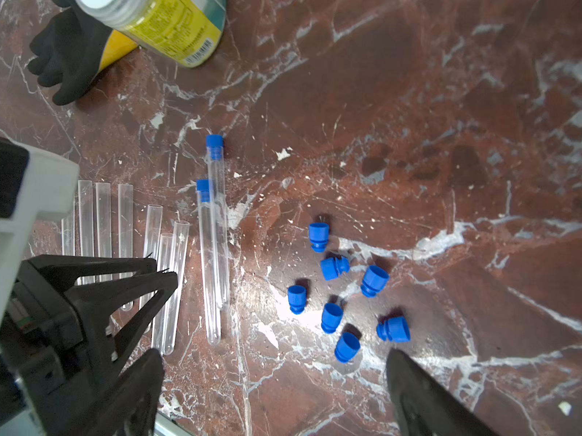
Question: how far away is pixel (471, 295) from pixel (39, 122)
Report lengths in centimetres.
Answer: 56 cm

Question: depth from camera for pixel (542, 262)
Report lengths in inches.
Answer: 6 in

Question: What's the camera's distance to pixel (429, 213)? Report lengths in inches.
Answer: 7 in

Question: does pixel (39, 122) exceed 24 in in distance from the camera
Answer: No

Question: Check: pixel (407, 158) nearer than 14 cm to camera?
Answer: No

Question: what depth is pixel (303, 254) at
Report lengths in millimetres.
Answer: 215 mm

